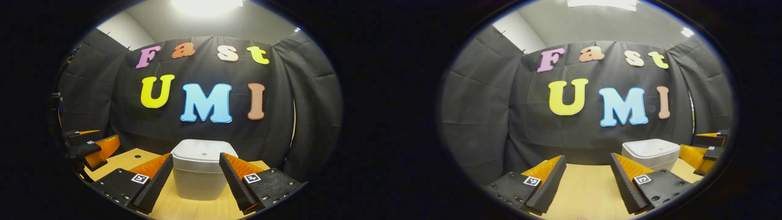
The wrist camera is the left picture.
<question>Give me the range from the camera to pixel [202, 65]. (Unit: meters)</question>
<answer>0.662 m</answer>
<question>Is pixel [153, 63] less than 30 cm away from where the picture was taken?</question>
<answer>nope</answer>
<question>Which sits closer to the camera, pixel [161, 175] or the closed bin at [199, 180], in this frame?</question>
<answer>pixel [161, 175]</answer>
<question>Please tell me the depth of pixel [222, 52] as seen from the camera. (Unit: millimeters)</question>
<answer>645 mm</answer>
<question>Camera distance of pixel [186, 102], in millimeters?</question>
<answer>648 mm</answer>
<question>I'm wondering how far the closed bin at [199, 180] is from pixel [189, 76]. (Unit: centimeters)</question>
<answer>70.0 cm</answer>
